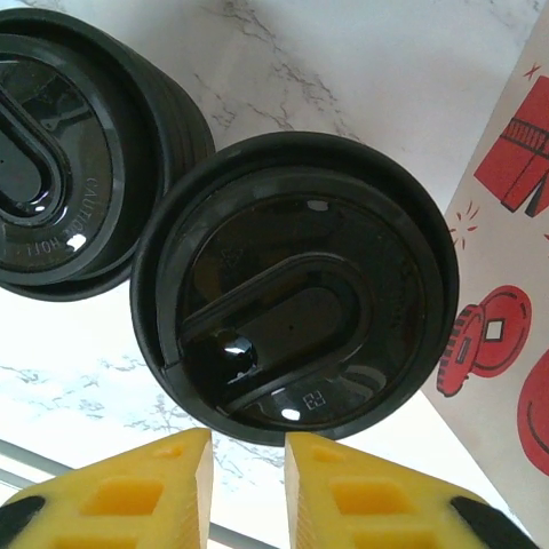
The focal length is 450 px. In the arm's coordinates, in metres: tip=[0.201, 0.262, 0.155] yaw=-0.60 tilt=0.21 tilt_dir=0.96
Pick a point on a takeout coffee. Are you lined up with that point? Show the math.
Takeout coffee: pixel (293, 287)
Going straight down, the gripper lands at: (249, 405)
Offset right in the picture ≈ 0.010 m
Offset up in the picture ≈ 0.030 m
Picture right, in the arm's axes = (cos(yaw), sin(yaw)) = (cos(-0.60), sin(-0.60)) = (0.825, -0.565)
Picture up, in the arm's axes = (-sin(yaw), cos(yaw)) = (0.565, 0.825)
Move = offset right · picture right + offset up · picture up = 0.010 · (0.825, -0.565) + 0.030 · (0.565, 0.825) = (0.025, 0.019) m
Target = tip + move = (0.201, 0.262) + (0.025, 0.019) = (0.226, 0.281) m
Length of the move = √(0.025² + 0.019²) = 0.031 m
Lined up (within 0.02 m)? 0.031 ≥ 0.02, so no
